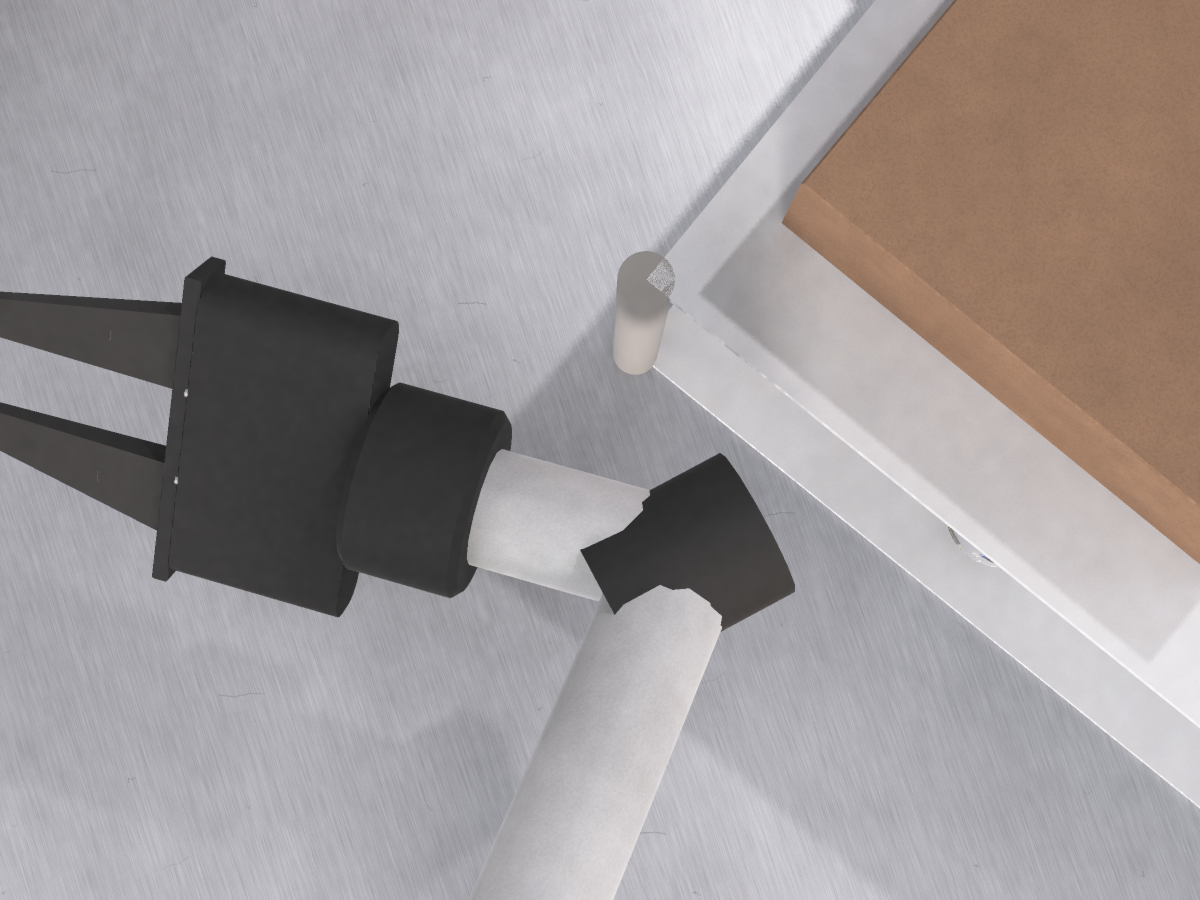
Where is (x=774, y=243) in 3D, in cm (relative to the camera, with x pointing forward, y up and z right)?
(66.8, 7.5, 6.3)

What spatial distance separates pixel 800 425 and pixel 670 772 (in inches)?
6.74

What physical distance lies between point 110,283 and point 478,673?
25.2 centimetres

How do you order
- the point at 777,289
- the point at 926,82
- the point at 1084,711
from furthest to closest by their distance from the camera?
the point at 1084,711
the point at 777,289
the point at 926,82

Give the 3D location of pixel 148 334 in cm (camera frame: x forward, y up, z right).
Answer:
(62.4, 3.9, -15.3)

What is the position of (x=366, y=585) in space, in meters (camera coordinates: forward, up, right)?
(0.857, -0.063, -0.108)

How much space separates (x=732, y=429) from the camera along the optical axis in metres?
0.858

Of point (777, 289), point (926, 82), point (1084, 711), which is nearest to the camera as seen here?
point (926, 82)

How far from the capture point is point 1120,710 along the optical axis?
0.847m

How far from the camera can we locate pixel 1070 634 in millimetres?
850

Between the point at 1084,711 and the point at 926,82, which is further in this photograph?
the point at 1084,711

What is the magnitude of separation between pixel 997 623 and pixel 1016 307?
28.4 centimetres

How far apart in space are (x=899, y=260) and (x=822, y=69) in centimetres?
10.6

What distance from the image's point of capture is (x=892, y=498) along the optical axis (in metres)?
0.855

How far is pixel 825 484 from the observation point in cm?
85.5

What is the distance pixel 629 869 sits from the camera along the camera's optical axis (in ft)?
2.779

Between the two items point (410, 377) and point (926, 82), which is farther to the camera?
point (410, 377)

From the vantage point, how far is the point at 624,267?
2.189ft

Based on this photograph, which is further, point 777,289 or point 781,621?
point 781,621

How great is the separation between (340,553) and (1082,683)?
1.285ft

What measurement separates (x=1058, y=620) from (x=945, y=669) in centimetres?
5.6

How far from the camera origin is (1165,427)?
598mm

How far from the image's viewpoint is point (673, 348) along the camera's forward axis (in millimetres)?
860
